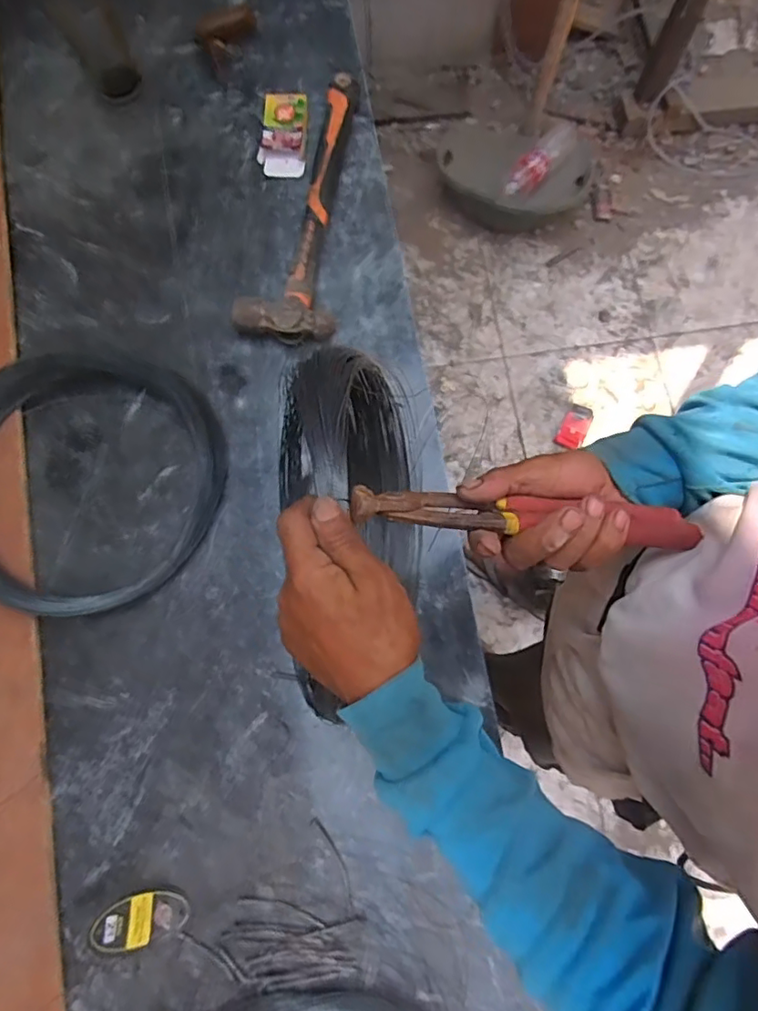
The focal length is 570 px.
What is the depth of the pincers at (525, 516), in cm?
36.5
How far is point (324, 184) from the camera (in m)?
0.680
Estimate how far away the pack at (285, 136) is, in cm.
73.1
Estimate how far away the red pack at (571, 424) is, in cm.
146.6
